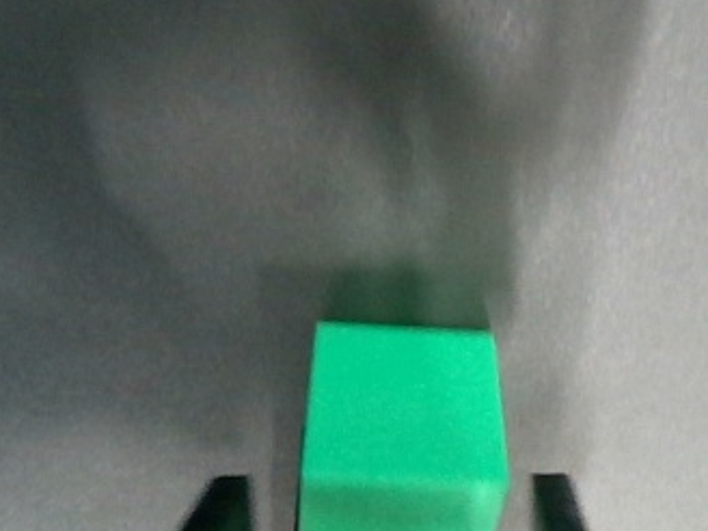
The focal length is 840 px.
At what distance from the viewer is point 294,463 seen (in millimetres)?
194

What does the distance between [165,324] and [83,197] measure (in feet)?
0.106

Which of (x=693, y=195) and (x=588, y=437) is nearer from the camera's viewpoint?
(x=693, y=195)

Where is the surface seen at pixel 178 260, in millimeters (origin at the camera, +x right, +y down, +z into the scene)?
(-30, -1, 151)

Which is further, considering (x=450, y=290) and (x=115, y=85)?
(x=450, y=290)

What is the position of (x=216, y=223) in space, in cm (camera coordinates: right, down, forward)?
(-2.3, -0.7, 14.5)

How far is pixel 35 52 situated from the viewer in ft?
0.401

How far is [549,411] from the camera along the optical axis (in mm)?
180

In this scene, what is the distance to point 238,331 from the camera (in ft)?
0.537

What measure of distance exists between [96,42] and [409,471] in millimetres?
78

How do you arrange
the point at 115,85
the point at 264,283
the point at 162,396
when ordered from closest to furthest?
the point at 115,85 < the point at 264,283 < the point at 162,396

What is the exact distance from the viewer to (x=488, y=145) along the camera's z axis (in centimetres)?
13.2

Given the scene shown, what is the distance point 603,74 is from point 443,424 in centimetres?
6.1

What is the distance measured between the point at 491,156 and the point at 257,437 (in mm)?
88

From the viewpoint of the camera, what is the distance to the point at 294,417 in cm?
18.2

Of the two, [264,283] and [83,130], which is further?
[264,283]

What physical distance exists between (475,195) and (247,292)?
0.046 meters

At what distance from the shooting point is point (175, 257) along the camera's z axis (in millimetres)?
150

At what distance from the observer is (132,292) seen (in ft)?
0.513

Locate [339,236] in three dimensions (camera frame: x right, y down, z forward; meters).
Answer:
(-0.002, -0.005, 0.146)

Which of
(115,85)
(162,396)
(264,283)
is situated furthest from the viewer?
(162,396)

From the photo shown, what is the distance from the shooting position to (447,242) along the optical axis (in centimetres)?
14.7
